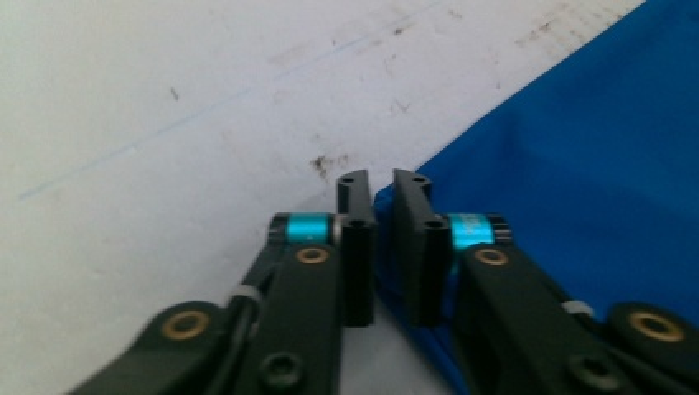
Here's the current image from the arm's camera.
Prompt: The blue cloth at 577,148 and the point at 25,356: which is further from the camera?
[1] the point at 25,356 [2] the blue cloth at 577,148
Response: 2

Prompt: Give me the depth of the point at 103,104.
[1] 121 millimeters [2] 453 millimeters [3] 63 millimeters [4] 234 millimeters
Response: 1

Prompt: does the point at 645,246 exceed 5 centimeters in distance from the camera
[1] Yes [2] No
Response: 1

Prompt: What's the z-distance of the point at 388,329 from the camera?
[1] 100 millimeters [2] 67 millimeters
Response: 1

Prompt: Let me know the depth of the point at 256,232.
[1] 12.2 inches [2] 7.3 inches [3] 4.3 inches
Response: 3

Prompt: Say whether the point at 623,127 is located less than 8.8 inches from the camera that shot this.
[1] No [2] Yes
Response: 2

